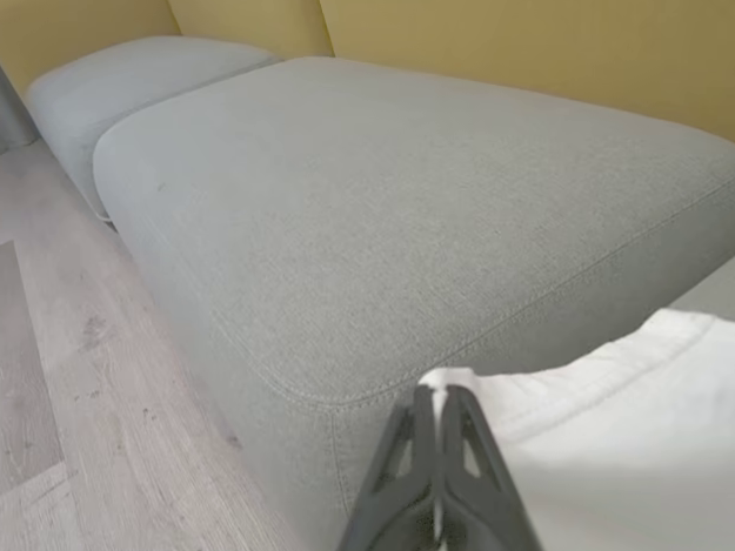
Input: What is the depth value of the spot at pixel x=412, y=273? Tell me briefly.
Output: I'd estimate 0.479 m.
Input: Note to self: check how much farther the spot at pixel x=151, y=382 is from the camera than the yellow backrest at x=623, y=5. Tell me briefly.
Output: The spot at pixel x=151, y=382 is farther by 0.372 m.
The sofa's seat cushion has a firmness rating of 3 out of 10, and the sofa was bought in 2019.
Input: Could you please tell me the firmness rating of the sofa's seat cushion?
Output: 3 out of 10
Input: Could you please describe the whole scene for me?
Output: A grey sofa with a yellow back stands on a light wood-look floor. In the foreground, a dark gripper is holding the edge of a piece of white fabric.
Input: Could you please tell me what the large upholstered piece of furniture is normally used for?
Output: Sitting or lounging on
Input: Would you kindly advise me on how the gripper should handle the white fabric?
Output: Keep a gentle but secure grip and move it slowly so that it doesn't snag or slip.
